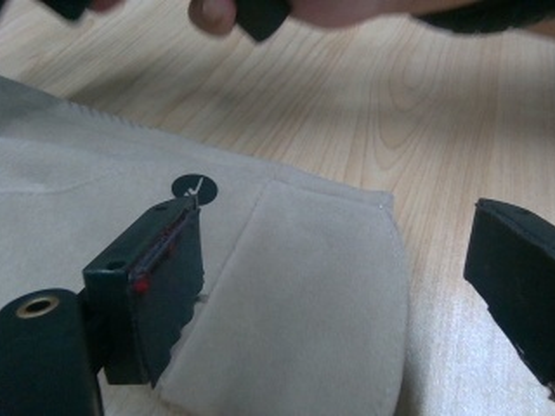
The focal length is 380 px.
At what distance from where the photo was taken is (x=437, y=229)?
0.488 feet

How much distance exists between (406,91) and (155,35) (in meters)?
0.170

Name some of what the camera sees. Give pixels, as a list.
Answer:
- small black round tag (193, 188)

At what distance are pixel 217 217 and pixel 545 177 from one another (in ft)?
0.479

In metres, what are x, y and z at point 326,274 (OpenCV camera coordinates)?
(0.016, 0.021, 0.116)

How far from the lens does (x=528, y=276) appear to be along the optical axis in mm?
73

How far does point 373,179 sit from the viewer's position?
0.549ft

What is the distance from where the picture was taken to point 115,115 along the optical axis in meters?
0.206

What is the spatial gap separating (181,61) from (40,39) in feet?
0.345

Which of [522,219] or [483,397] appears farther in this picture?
[483,397]

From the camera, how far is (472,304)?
0.422 feet

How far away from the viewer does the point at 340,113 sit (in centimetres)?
19.7

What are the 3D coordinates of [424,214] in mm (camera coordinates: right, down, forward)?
(61, 3, 154)

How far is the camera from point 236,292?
0.376 feet

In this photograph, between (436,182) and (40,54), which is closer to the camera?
(436,182)

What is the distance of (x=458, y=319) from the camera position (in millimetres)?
126

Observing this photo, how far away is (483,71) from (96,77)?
0.753 ft

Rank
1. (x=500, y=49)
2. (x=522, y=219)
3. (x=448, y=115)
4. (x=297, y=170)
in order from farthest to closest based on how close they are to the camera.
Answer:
(x=500, y=49) > (x=448, y=115) > (x=297, y=170) > (x=522, y=219)
